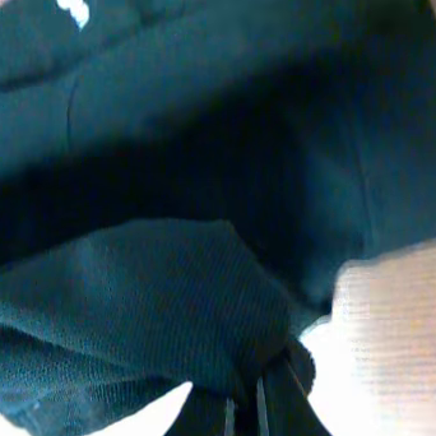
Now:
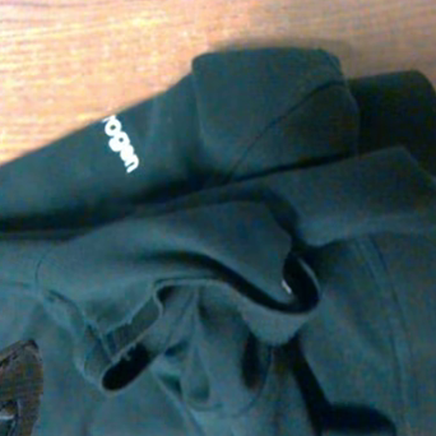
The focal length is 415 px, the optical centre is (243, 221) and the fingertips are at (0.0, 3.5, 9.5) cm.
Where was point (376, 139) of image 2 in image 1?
out of view
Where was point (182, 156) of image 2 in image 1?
[136, 2]
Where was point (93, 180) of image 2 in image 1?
[46, 42]
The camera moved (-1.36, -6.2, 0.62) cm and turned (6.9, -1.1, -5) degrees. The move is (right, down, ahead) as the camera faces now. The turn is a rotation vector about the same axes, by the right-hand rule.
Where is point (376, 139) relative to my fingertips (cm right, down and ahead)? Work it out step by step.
In image 1: out of view, so can't triangulate
Depth by eye ≈ 22.1 cm
Right of the camera = (x - centre x) × depth / focal length = (376 - 243) × 22.1 / 415 = 7.1 cm
Down from the camera = (y - centre y) × depth / focal length = (139 - 221) × 22.1 / 415 = -4.4 cm
From the fingertips = (right, down, depth) - fingertips = (7.1, -4.4, 22.1) - (0.0, 3.5, 9.5) = (7.1, -7.9, 12.6) cm
Would closing now pinch that exact spot? no
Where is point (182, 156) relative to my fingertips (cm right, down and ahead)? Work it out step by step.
In image 1: (136, 2)
Lens distortion: small
With the camera's turn undone = (136, 2) rotated by (-6.9, 1.1, 5) degrees = (166, 56)
Shift in y = 56 - 156 = -100 px
Pixels from centre = 56 - 221 = -165 px
Depth = (focal length × move down - pixels from centre × move ahead) / shift = (415 × (-6.2) - (-165) × 0.62) / (-100) = (-2573 - (-102.3)) / (-100) = -2470.7 / (-100) = 24.7 cm
Right of the camera = (x - centre x) × depth / focal length = (182 - 243) × 24.7 / 415 = -3.6 cm
Down from the camera = (y - centre y) × depth / focal length = (156 - 221) × 24.7 / 415 = -3.9 cm
From the fingertips = (right, down, depth) - fingertips = (-3.6, -3.9, 24.7) - (0.0, 3.5, 9.5) = (-3.6, -7.4, 15.2) cm
Would closing now pinch that exact spot? no
